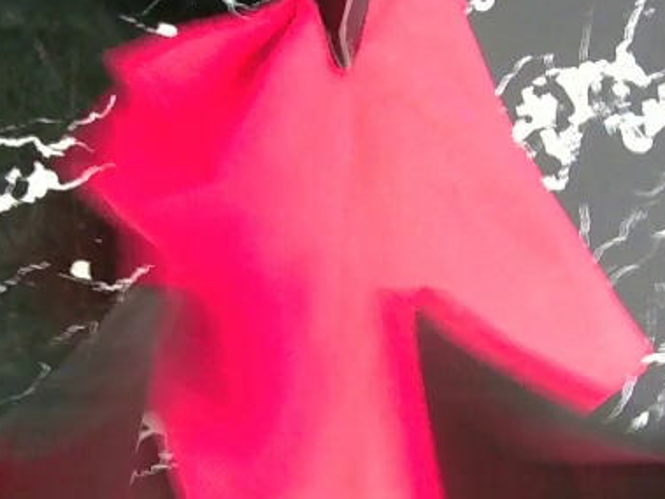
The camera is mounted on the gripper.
(1) i need the depth for the spot at pixel <125, 225>
a. 42.8 cm b. 6.4 cm c. 12.1 cm d. 22.7 cm
Solution: d.
(2) i need the depth for the spot at pixel <492, 387>
a. 4.9 cm b. 17.5 cm c. 33.1 cm d. 9.3 cm
Solution: d.
(3) i need the depth for the spot at pixel <336, 116>
a. 42.2 cm b. 24.8 cm c. 14.6 cm d. 71.9 cm
Solution: b.
(4) i need the depth for the spot at pixel <95, 108>
a. 22.5 cm b. 41.7 cm c. 12.1 cm
Solution: a.
(5) i need the depth for the spot at pixel <369, 410>
a. 26.0 cm b. 17.5 cm
Solution: a.
